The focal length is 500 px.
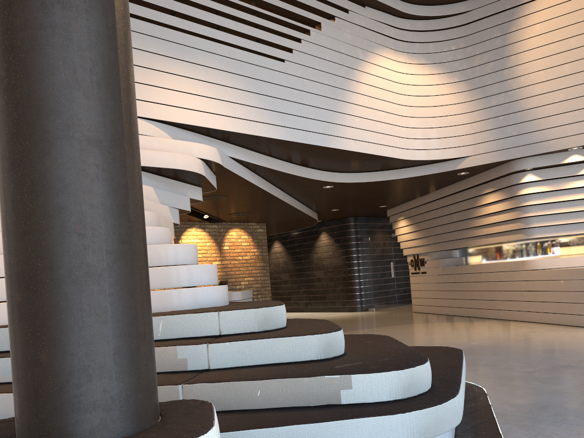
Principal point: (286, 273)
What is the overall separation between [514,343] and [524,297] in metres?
2.56

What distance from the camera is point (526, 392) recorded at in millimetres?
4125

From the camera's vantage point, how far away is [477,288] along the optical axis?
10108mm

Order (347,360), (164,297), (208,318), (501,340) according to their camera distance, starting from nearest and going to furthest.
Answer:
(347,360) → (208,318) → (164,297) → (501,340)

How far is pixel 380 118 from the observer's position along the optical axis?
25.8 ft

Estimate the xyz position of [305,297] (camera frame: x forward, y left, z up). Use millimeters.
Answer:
(15665, -599, -766)

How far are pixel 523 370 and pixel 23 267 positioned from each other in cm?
485

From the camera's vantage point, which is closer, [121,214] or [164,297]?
[121,214]

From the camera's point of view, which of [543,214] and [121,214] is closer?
[121,214]

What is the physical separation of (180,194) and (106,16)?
4.67m

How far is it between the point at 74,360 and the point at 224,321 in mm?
2117

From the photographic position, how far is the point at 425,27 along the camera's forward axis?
330 inches

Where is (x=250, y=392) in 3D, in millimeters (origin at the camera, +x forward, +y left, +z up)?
(2754, 194, -650)

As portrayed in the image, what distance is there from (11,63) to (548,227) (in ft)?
28.8

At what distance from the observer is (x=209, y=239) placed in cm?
1157

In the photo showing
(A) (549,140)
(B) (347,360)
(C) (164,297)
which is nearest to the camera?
(B) (347,360)

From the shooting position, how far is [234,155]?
651 cm

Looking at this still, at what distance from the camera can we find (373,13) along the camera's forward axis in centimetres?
790

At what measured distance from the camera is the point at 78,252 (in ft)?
4.13

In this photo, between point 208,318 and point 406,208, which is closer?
point 208,318

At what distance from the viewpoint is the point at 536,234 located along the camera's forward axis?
848cm

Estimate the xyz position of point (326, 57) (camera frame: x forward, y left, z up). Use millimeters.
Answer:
(7132, -572, 3057)

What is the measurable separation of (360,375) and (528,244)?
24.9 feet
